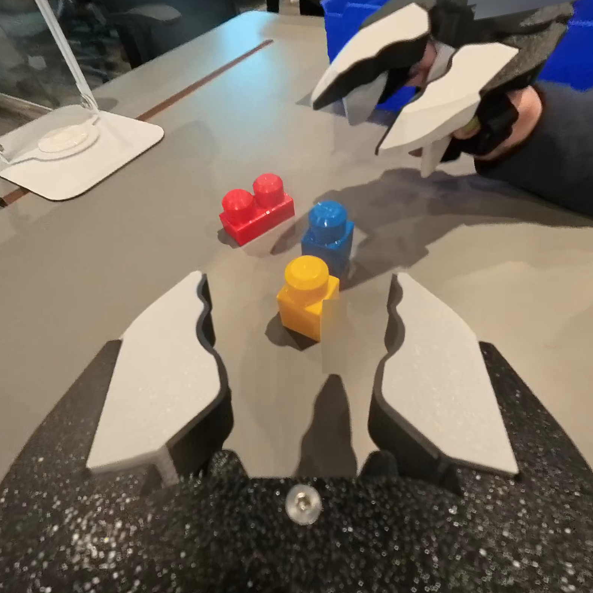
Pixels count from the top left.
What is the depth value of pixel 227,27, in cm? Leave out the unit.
65
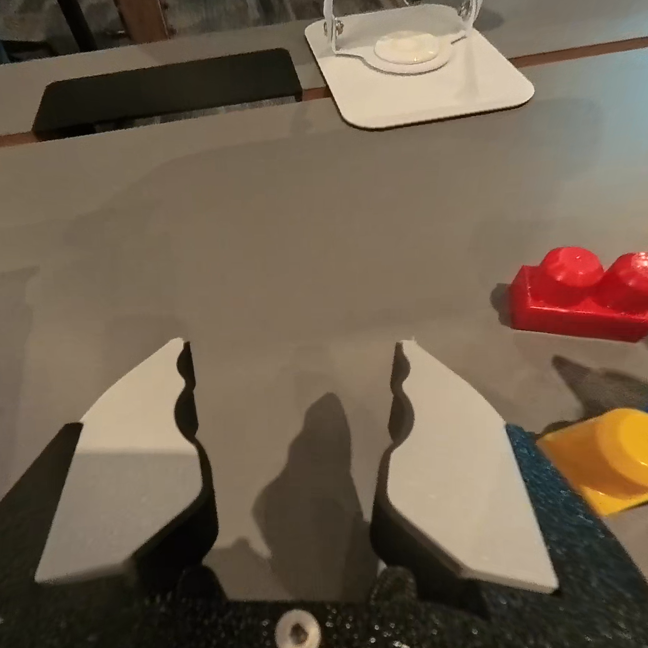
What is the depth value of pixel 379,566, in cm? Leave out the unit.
15
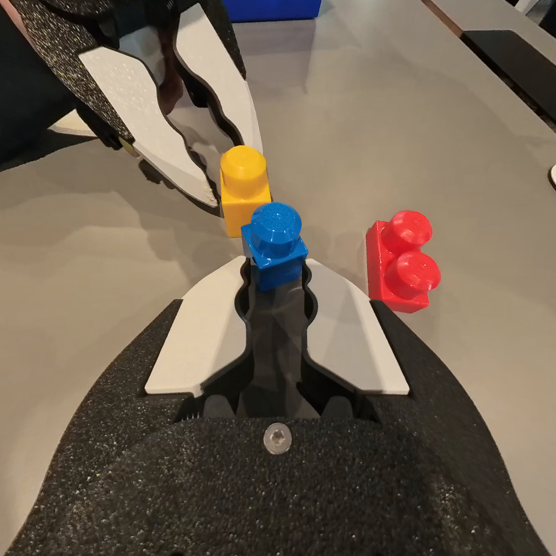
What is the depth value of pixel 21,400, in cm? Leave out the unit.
13
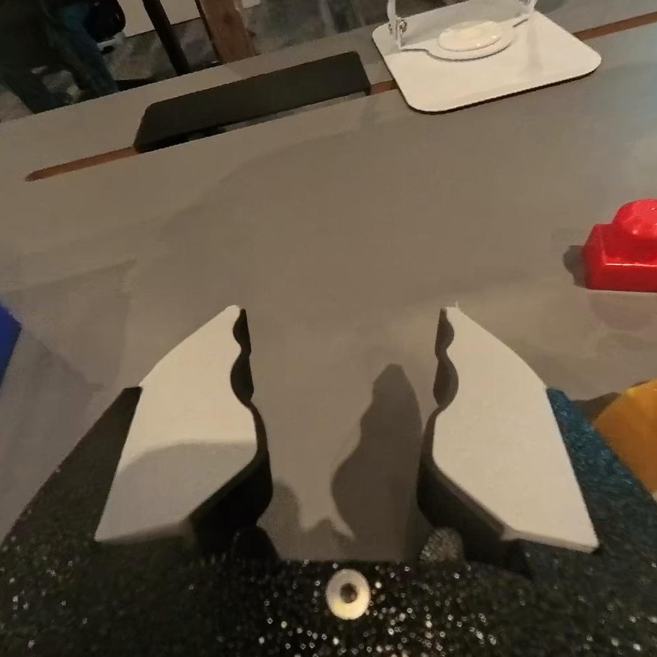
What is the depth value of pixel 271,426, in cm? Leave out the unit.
19
